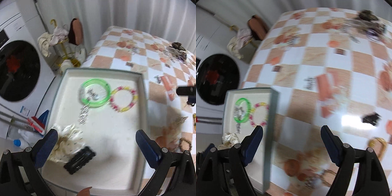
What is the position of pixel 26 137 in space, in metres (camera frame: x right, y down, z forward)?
(-0.576, 0.311, 0.534)

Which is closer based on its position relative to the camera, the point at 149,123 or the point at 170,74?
the point at 149,123

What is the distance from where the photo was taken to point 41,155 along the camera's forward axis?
0.061 meters

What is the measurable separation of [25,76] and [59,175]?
77.6 centimetres

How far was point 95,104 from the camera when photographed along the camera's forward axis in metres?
0.210

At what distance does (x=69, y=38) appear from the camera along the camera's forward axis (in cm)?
65.3

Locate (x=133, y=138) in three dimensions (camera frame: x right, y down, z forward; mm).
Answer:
(79, 89, 180)

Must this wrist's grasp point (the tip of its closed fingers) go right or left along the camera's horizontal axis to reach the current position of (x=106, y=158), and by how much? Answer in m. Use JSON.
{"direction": "right", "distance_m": 0.021}

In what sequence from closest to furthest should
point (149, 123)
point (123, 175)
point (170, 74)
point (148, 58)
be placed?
point (123, 175)
point (149, 123)
point (170, 74)
point (148, 58)

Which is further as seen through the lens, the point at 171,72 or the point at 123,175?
the point at 171,72

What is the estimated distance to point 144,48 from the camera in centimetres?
34.1

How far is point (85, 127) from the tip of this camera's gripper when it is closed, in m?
0.077

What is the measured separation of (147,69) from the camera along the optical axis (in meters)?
0.277

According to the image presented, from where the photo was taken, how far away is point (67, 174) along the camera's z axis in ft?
0.483

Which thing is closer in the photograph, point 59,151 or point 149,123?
point 59,151

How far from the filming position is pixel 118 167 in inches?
6.05

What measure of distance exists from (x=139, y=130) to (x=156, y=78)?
0.237 meters

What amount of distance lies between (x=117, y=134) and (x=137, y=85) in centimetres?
14.4

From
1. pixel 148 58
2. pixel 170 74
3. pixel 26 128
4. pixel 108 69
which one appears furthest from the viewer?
pixel 26 128

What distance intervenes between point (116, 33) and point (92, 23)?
0.396 metres

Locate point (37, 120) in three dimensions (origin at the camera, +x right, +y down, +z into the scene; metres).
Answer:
(-0.559, 0.203, 0.709)

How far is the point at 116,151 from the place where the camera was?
17.0 centimetres

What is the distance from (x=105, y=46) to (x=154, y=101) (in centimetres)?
28.3

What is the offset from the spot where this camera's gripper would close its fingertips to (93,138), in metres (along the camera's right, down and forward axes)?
(-0.007, 0.044, 0.058)

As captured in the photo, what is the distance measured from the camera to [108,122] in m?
0.200

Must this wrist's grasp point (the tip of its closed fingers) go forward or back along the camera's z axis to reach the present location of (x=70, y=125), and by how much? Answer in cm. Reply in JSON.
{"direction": "forward", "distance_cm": 5.9}

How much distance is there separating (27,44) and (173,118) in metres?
0.974
